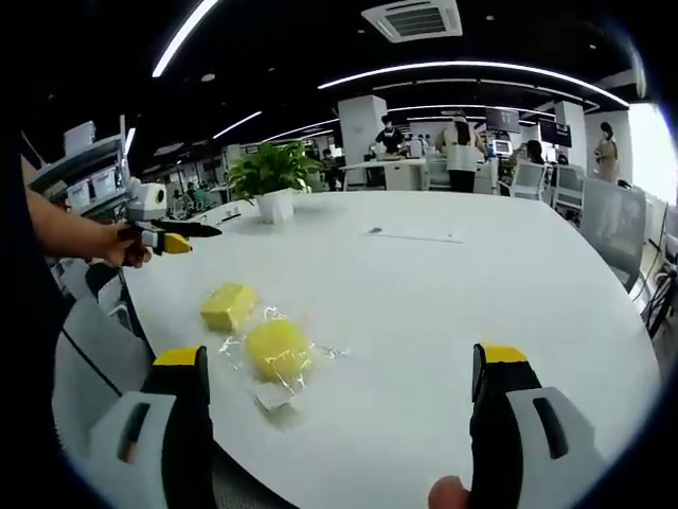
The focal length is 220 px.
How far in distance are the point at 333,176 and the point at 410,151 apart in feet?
6.33

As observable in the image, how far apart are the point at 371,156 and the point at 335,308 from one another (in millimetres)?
4916

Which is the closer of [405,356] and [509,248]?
[405,356]

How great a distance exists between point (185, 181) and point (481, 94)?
8.23m

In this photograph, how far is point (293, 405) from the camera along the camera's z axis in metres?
0.20

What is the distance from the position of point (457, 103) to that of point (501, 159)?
3507mm

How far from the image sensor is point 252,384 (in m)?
0.22

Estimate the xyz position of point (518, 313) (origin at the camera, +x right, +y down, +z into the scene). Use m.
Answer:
(0.265, 0.093, 0.245)

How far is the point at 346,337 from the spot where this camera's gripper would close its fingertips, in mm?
168

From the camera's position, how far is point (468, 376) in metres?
0.19

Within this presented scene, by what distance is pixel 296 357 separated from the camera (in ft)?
0.71

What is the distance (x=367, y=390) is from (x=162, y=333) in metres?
0.39

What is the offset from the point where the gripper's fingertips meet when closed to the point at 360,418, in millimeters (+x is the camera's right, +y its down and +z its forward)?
(9, 109, 47)

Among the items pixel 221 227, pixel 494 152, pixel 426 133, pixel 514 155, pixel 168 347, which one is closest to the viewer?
pixel 168 347

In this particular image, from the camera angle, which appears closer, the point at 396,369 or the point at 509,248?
the point at 396,369

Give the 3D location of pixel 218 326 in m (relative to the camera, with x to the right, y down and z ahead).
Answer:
(-0.198, 0.122, 0.310)

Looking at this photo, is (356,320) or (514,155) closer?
(356,320)

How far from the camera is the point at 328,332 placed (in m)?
0.30

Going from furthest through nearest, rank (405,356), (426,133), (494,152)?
(426,133)
(494,152)
(405,356)

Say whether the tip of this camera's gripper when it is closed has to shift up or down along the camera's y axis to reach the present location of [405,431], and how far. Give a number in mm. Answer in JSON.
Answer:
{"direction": "down", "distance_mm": 113}

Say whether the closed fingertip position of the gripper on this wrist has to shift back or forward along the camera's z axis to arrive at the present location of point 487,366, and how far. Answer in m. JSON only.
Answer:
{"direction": "back", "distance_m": 0.056}

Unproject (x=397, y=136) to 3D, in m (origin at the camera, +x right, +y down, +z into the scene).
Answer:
(1.066, -2.138, 3.679)

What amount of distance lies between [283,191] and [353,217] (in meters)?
0.29

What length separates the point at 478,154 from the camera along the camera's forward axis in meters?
2.05

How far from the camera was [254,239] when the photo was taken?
2.419ft

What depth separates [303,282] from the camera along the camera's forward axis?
1.419 feet

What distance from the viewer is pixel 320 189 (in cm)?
446.3
